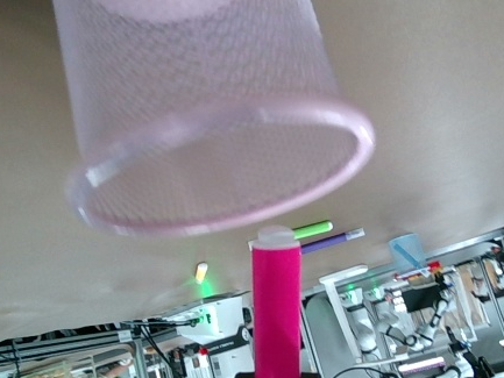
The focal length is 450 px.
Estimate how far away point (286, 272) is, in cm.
13.6
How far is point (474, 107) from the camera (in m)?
0.41
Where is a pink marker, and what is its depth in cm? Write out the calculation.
Location: (276, 252)
Opposite edges: (255, 364), (299, 364)
Span in the image = 299 − 255 = 44 px
Real span ≈ 1.4 cm
Distance from the camera = focal length × real span ÷ span in the image = 450 × 1.4 ÷ 44 = 14.3 cm
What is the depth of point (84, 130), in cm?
10.5
